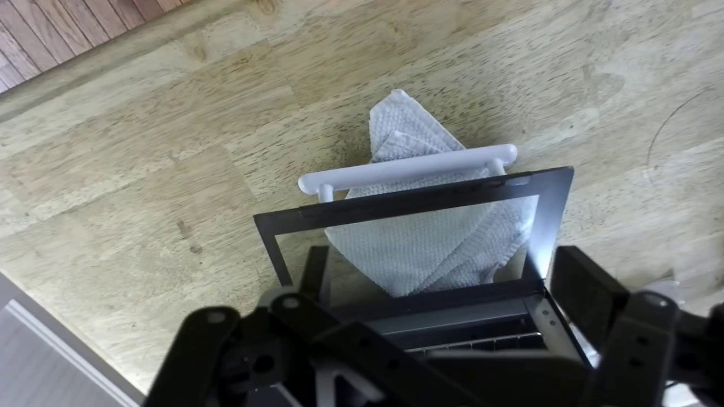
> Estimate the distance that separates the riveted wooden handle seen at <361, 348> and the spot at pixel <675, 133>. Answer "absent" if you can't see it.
absent
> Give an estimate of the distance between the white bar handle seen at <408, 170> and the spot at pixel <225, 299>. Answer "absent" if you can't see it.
10.4 inches
